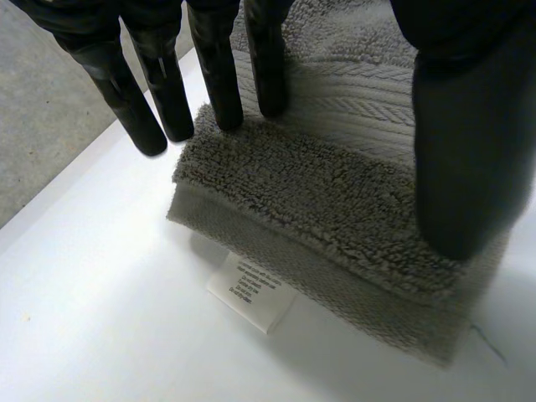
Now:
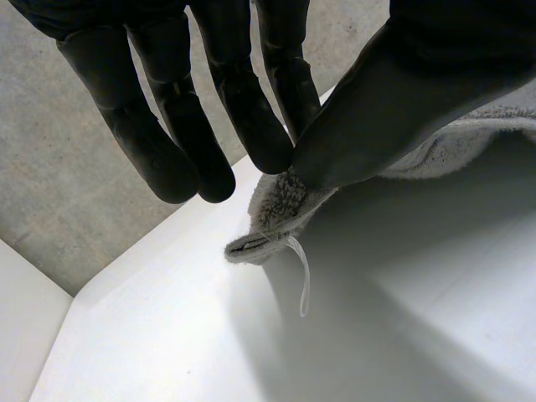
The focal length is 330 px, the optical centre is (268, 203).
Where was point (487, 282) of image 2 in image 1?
[227, 350]
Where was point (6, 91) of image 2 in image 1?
out of view
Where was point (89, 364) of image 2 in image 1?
out of view
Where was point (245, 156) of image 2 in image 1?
[68, 165]
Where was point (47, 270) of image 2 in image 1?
out of view
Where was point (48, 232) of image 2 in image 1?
out of view
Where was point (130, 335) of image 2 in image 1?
out of view
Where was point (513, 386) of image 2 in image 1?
out of view
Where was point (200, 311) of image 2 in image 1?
out of view
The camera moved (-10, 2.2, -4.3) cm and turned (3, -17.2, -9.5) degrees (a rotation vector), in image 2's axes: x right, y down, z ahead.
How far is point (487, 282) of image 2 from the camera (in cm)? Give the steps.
Same point in image 1: (227, 350)
Lens distortion: small
Corrected for the turn = (227, 350) rotated by (-3, 17.2, 9.5) degrees = (301, 370)
Shift in x = 301 - 487 = -186 px
Pixels from centre = 301 - 268 = 33 px
Depth = (focal length * move right - pixels from centre * move ahead) / shift = (330 * (-10) - 33 * (-4.3)) / (-186) = (-3300 - (-141.9)) / (-186) = -3158.1 / (-186) = 17.0 cm
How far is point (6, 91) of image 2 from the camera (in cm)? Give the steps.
Same point in image 1: out of view, so can't triangulate
Estimated depth ≈ 52.7 cm
